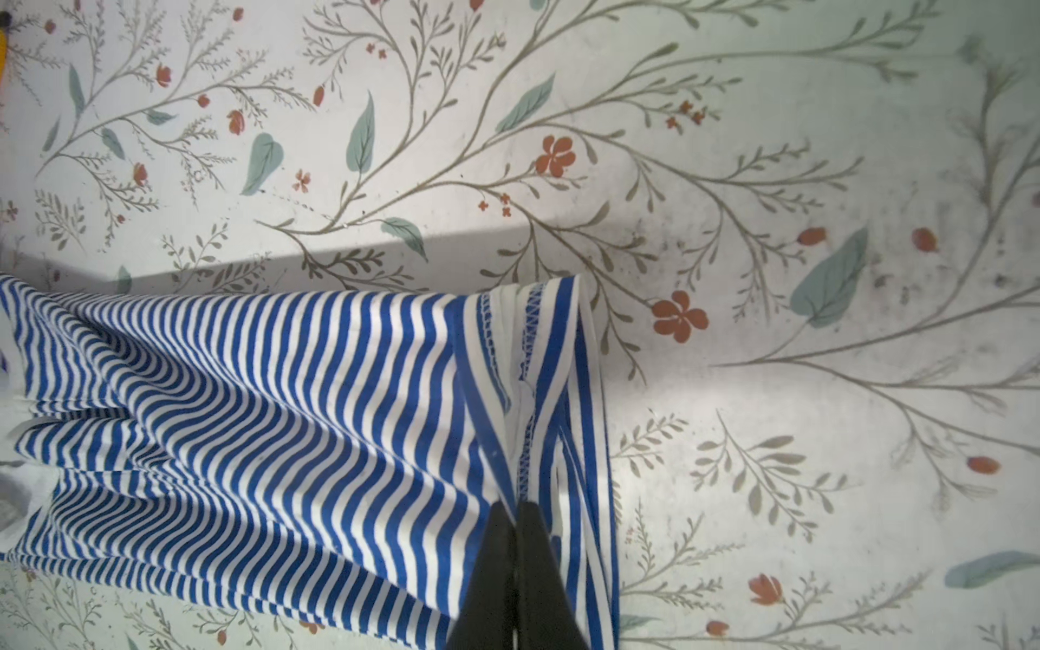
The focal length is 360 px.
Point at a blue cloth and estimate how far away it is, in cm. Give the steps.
Pixel: (287, 445)
Edges: (308, 621), (309, 292)
Apparent size = sqrt((309 - 308)**2 + (621 - 292)**2) = 329 px
Actual size ~ 15.2 cm
Depth = focal length * actual size / apparent size = 360 * 15.2 / 329 = 16.6 cm
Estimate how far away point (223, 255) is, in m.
0.20
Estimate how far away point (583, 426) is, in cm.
13.7
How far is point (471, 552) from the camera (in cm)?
13.6
